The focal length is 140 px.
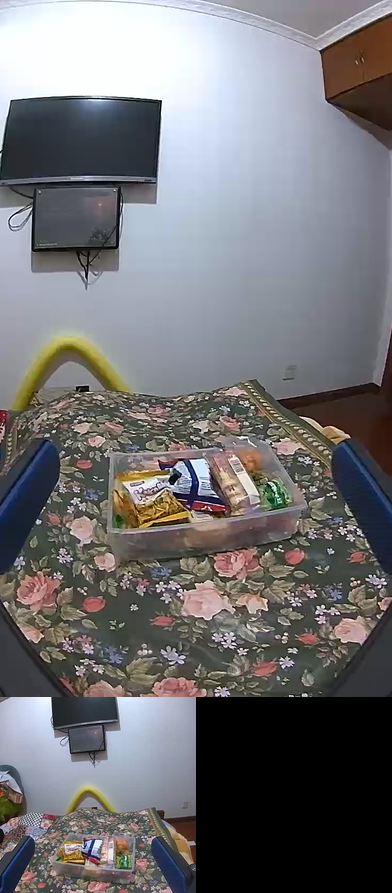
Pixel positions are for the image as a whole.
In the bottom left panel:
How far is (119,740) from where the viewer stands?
1.443 meters

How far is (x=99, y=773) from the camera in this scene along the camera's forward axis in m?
1.577

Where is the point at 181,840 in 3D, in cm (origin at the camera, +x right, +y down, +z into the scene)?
(34.8, 18.3, 48.1)

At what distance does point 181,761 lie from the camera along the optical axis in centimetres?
143.1

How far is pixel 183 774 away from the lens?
147.3cm

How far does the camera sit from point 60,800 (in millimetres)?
1715

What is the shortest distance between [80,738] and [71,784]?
56.2 centimetres

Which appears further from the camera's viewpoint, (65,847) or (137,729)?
(137,729)

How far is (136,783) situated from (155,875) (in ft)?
4.274

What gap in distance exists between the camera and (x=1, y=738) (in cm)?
153.3

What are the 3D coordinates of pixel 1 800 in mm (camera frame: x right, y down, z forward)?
(-1141, 52, 1359)

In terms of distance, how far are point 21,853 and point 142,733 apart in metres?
1.595

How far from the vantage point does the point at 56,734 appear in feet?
4.857

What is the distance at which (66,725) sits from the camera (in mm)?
1370

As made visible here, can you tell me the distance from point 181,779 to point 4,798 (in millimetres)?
2180

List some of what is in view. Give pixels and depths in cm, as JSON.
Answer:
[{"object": "yellow bag", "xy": [72, 850], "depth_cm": 41.9}]

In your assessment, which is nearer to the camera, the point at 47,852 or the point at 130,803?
the point at 47,852

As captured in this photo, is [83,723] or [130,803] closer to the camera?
[83,723]
